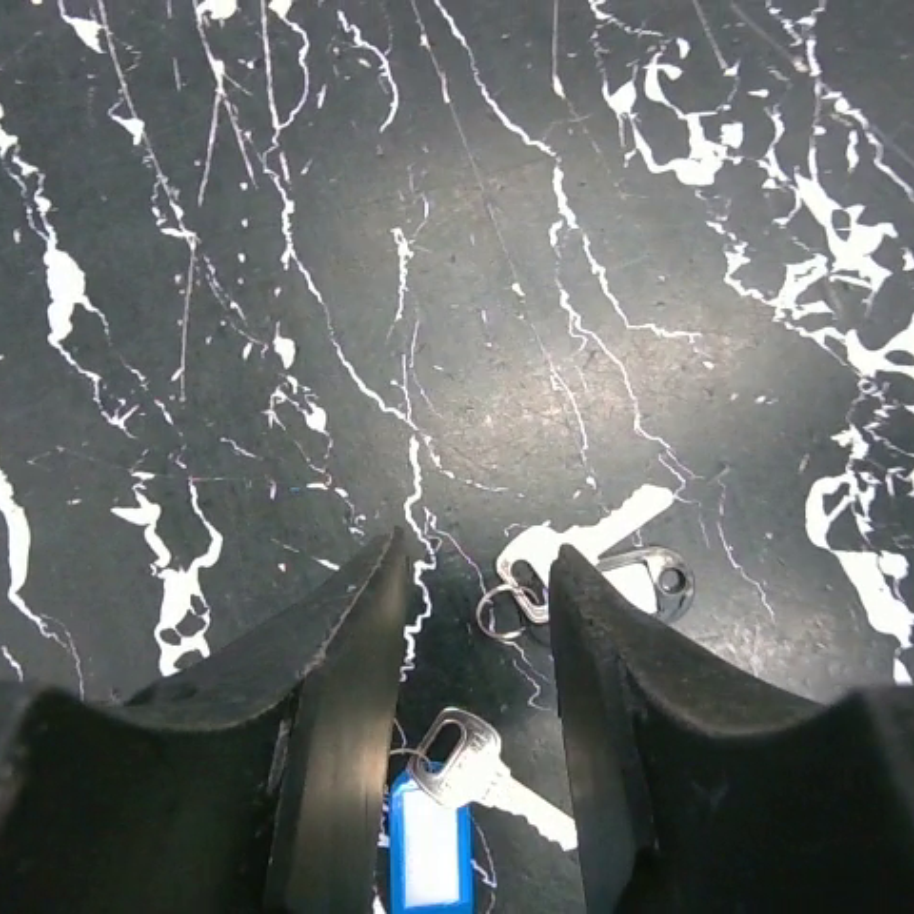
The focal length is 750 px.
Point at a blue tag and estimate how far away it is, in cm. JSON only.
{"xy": [431, 836], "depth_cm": 20.1}
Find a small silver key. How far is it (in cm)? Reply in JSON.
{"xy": [473, 775], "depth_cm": 20.3}
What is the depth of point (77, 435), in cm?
21.4
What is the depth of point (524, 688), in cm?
20.8
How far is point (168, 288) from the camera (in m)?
0.217
